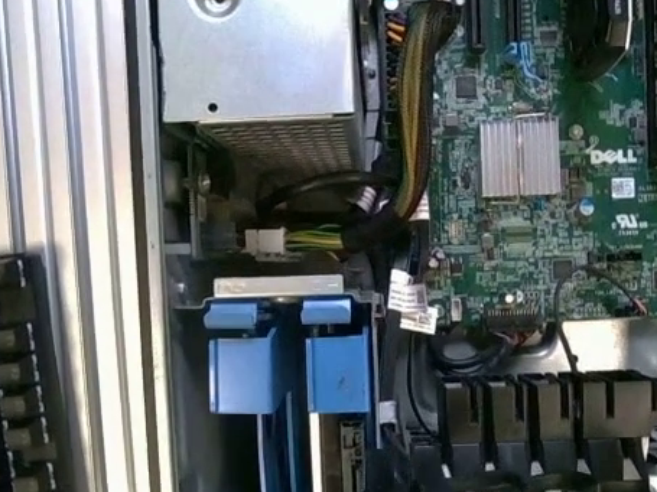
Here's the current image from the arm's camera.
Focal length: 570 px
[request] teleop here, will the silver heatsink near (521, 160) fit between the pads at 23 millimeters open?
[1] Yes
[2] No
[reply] 2
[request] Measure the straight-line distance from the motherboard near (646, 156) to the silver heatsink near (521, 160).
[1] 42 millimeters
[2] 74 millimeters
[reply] 2
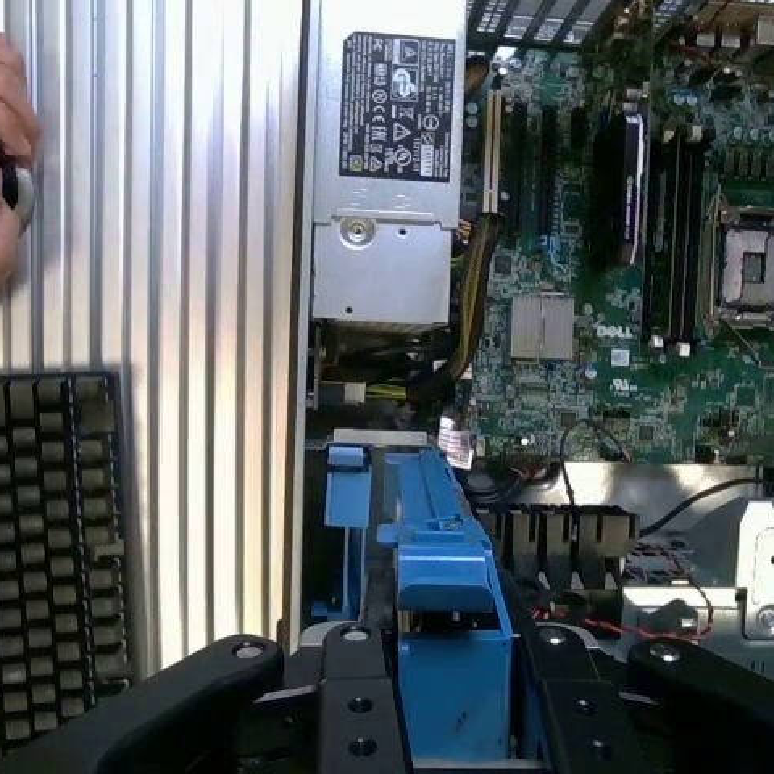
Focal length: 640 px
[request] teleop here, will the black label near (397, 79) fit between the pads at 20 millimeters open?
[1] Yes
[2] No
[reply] 2
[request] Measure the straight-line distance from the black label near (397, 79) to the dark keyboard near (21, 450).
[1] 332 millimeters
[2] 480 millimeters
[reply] 1
